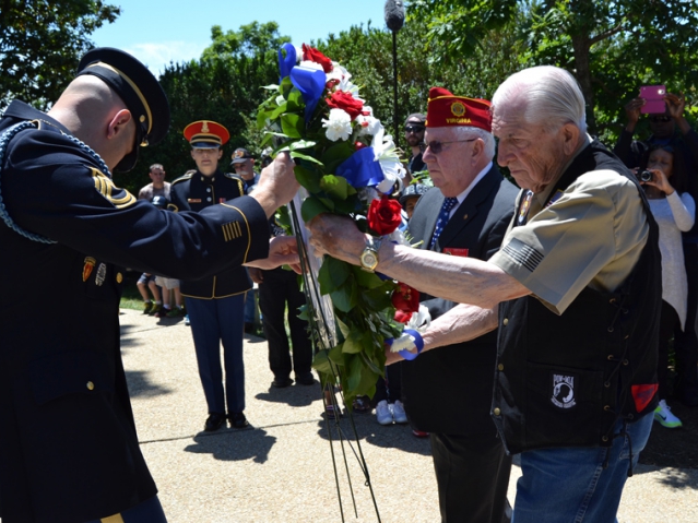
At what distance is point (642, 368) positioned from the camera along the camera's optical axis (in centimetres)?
228

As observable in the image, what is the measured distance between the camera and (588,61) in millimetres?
6448

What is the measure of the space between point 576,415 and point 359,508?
8.79 ft

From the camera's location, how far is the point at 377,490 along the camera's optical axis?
15.5ft

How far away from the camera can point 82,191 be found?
2014 millimetres

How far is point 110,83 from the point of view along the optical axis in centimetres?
232

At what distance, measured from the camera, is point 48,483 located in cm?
217

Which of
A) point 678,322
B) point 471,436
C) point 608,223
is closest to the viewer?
point 608,223

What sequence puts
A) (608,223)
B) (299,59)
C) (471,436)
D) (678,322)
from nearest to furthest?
1. (608,223)
2. (299,59)
3. (471,436)
4. (678,322)

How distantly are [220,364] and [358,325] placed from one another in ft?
12.3

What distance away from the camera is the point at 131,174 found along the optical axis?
60.2ft

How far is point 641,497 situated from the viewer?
4449 mm

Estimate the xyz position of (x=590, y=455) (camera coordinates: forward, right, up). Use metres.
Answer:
(2.21, 0.75, -0.61)

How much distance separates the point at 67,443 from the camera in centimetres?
217

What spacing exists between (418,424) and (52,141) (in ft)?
6.19

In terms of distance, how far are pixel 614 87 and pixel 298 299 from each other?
364 centimetres

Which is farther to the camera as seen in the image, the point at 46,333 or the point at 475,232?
the point at 475,232

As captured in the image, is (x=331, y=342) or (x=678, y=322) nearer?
(x=331, y=342)

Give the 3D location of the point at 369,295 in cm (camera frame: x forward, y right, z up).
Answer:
(255, 7, -12)

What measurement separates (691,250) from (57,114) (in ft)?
17.5

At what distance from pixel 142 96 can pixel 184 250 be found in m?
0.62

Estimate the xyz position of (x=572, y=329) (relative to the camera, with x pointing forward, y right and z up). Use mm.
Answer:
(2169, 683, -207)

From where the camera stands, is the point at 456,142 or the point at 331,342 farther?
the point at 456,142
